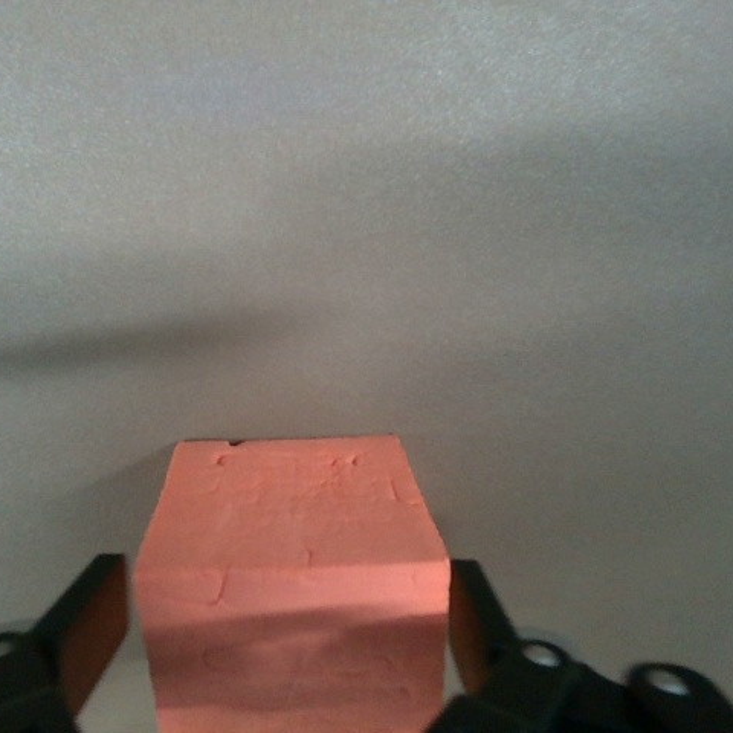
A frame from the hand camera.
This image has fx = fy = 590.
**Question:** How far is the orange block @ (290, 579) from where the picture was taken? Answer in millimeters.
**Answer:** Approximately 111 mm.

**Question:** Tell me how to nudge the arm so it's aiming right at the orange block @ (290, 579). Answer in millimeters.
**Answer:** The move is 4 mm to the right and 28 mm up.

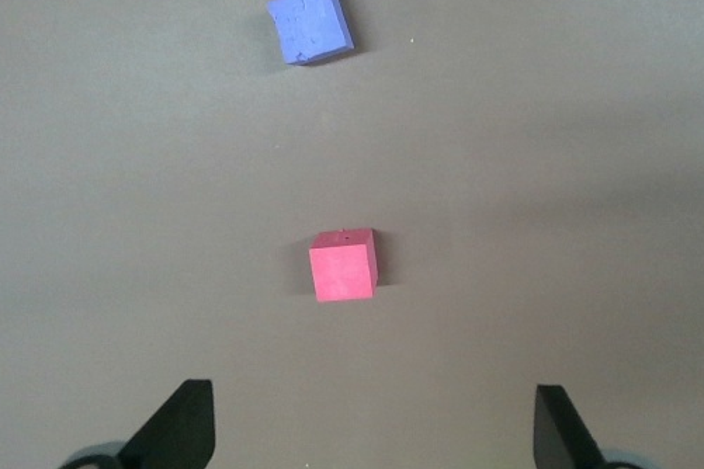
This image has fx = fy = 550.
**Question:** How far is the purple-blue cube @ (309, 23) from where the picture was taken? Answer in millimeters.
**Answer:** Approximately 507 mm.

**Question:** Tell me how to nudge the arm so it's aiming right at the purple-blue cube @ (309, 23). Answer in millimeters.
**Answer:** The move is 83 mm to the left and 205 mm up.

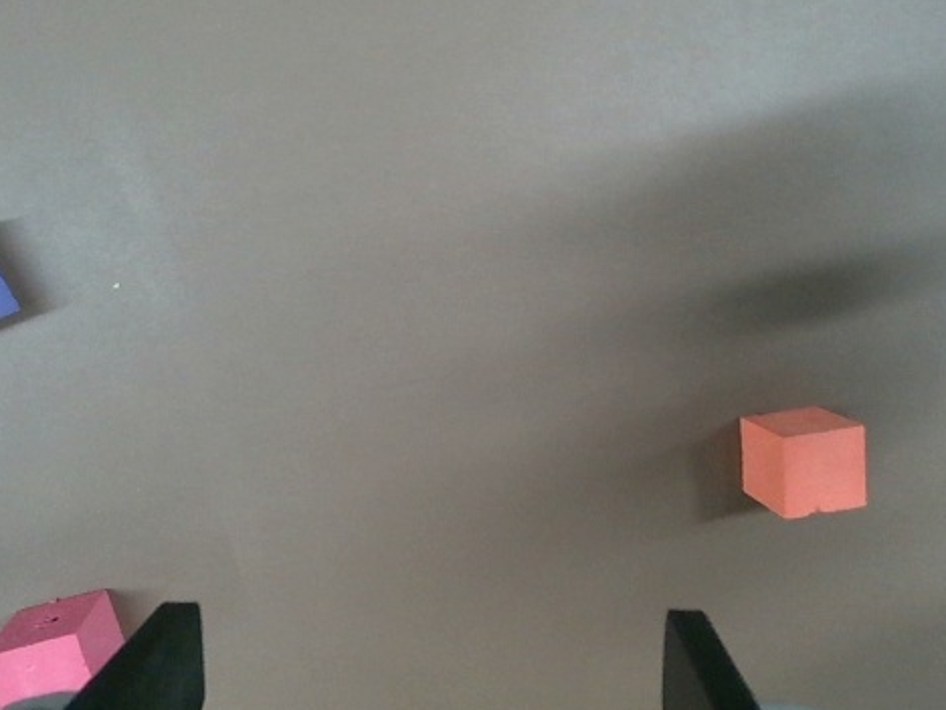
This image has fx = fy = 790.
**Question:** How far is the pinkish-red foam cube @ (49, 650) from where the picture was taken? Answer in millimeters.
**Answer:** Approximately 474 mm.

